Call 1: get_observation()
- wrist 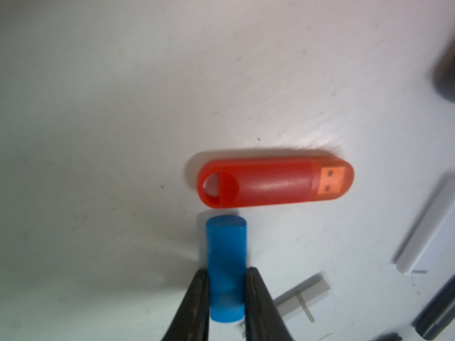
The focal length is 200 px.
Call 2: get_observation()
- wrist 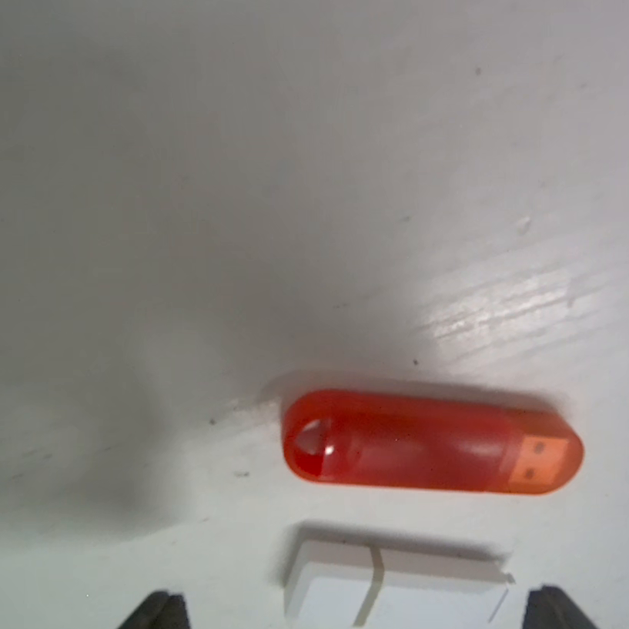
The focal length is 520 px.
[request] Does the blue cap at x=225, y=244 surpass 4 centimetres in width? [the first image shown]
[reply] no
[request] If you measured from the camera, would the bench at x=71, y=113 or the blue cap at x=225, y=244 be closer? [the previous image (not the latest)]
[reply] It's the bench.
